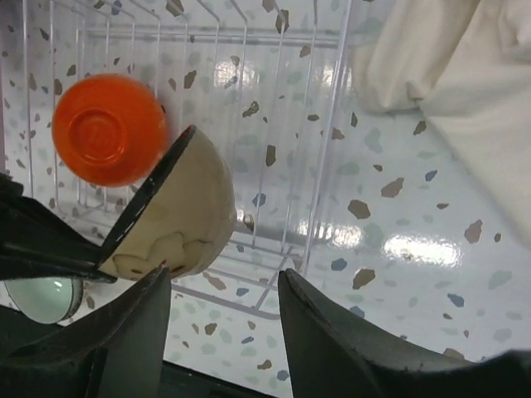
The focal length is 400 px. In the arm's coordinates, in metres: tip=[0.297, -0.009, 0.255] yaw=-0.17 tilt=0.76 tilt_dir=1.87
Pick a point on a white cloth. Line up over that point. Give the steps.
White cloth: at (454, 55)
Spot straight below the gripper: (330, 194)
Error right in the image ~ 0.085 m
Error up in the image ~ 0.105 m
Image right, in the arm's axes = (cos(yaw), sin(yaw)) = (cos(-0.17), sin(-0.17)) = (0.986, -0.169)
Image up, in the arm's axes = (-sin(yaw), cos(yaw)) = (0.169, 0.986)
Move = error right * image right + error up * image up = 0.085 * (0.986, -0.169) + 0.105 * (0.169, 0.986) = (0.102, 0.089) m
Target = tip + move = (0.297, -0.009) + (0.102, 0.089) = (0.399, 0.080) m
Distance to move = sqrt(0.102**2 + 0.089**2) = 0.135 m
Lined up already (within 0.02 m)? 0.135 >= 0.02, so no
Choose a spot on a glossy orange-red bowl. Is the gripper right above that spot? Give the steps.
Glossy orange-red bowl: at (108, 123)
Spot straight below the gripper: (330, 194)
Error right in the image ~ -0.178 m
Error up in the image ~ 0.065 m
Image right, in the arm's axes = (cos(yaw), sin(yaw)) = (cos(-0.17), sin(-0.17)) = (0.986, -0.169)
Image up, in the arm's axes = (-sin(yaw), cos(yaw)) = (0.169, 0.986)
Move = error right * image right + error up * image up = -0.178 * (0.986, -0.169) + 0.065 * (0.169, 0.986) = (-0.165, 0.094) m
Target = tip + move = (0.297, -0.009) + (-0.165, 0.094) = (0.132, 0.085) m
Distance to move = sqrt((-0.165)**2 + 0.094**2) = 0.190 m
Lined up (within 0.02 m)? 0.190 >= 0.02, so no
